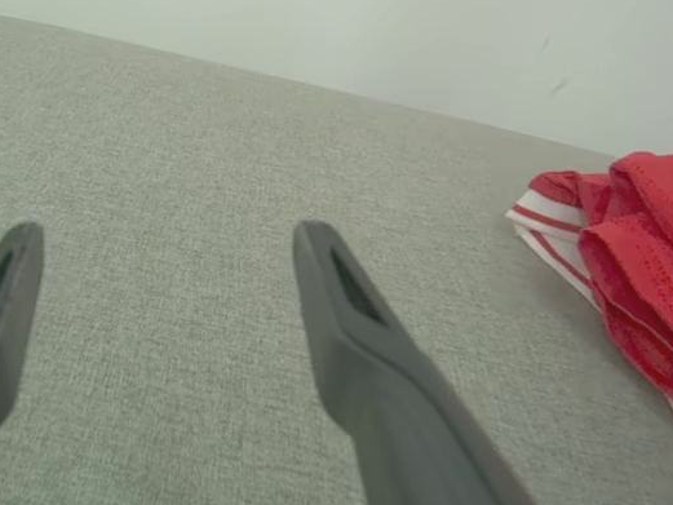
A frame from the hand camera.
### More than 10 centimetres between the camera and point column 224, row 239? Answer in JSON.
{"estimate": true}

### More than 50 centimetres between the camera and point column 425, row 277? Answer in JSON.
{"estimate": false}

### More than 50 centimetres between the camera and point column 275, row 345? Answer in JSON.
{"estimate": false}

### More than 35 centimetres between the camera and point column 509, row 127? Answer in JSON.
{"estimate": true}

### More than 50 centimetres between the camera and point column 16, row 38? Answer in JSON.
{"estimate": false}

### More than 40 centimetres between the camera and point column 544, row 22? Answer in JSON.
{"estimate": true}

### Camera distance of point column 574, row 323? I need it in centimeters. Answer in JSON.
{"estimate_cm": 28.1}

